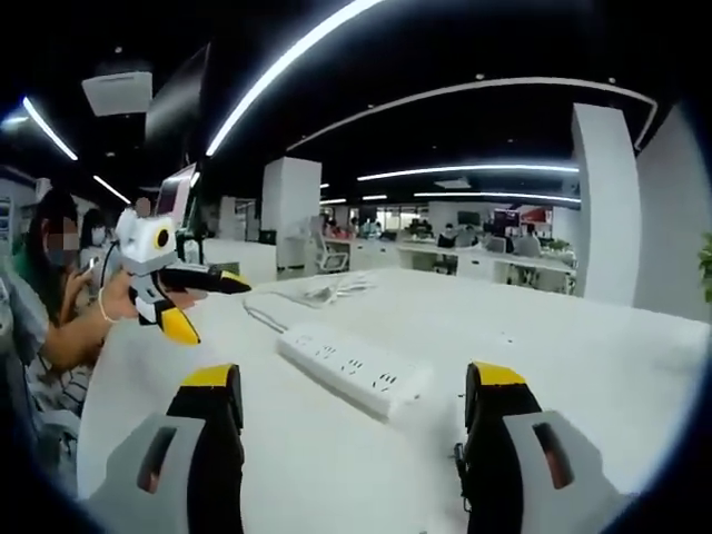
Prompt: what depth is the strip at (354, 371) at
Report lengths in centimetres. Format: JSON
Response: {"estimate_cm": 24.2}

Prompt: How far are point (438, 411) and the strip at (354, 371) from each other? Report lengths in centimetres. Format: JSON
Response: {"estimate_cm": 10.5}

Prompt: How far is point (458, 264) from me, looking through this camera? Report lengths in centimetres. Format: JSON
Response: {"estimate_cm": 220.0}

Prompt: depth of point (439, 225)
Report lengths in centimetres. Format: JSON
Response: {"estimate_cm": 499.7}

Prompt: point (199, 297) or point (323, 422) nearer to camera
Format: JSON
Response: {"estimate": "point (323, 422)"}

Prompt: What is the range offset of point (215, 108) behind point (438, 411)? Report lengths in centimetres. Format: JSON
Response: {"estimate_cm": 223.3}

Prompt: Give me the depth of point (257, 267). Report lengths in centimetres. Format: JSON
Response: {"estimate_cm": 206.6}

Prompt: What's the 3D distance point (439, 225) to point (458, 264)? Report lengths in centimetres. Format: JSON
Response: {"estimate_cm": 305.6}

